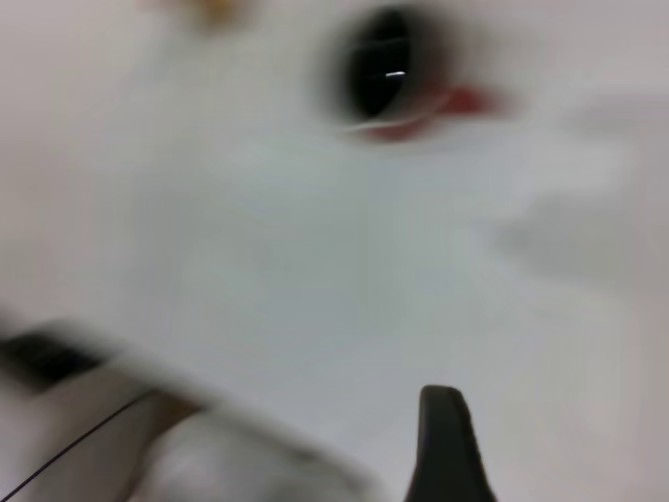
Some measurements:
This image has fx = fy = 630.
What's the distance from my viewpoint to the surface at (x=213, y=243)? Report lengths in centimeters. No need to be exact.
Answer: 56 cm or so.
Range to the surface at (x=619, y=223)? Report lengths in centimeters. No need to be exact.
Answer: About 44 cm.
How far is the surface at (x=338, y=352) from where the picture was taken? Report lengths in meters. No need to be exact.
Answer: The depth is 0.52 m.
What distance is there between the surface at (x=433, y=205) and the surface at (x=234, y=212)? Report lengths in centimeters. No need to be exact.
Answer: It's about 17 cm.
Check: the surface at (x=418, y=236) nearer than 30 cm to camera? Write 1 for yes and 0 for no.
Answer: 0
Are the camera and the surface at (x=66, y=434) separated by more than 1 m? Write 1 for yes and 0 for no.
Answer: 0
